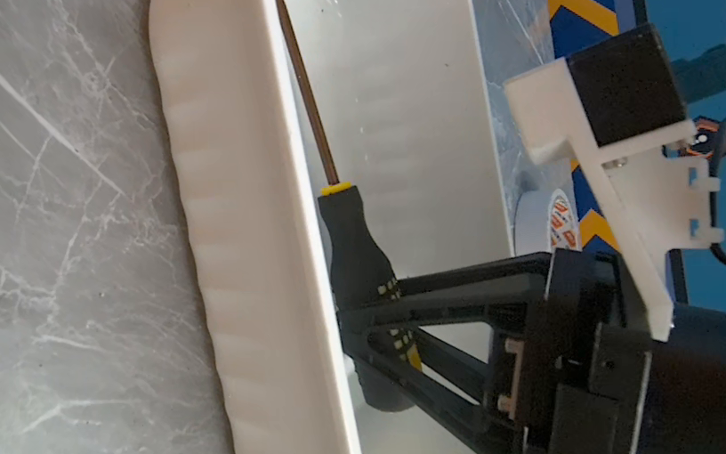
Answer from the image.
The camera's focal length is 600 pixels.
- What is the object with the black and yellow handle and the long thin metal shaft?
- It is a screwdriver.
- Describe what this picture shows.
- A black gripper holds a screwdriver by its handle inside a white plastic container on a grey marbled surface, with a roll of tape nearby.
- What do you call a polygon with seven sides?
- A heptagon
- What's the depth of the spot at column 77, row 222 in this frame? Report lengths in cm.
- About 17.7 centimeters.
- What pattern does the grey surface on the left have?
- Marble-like white veins
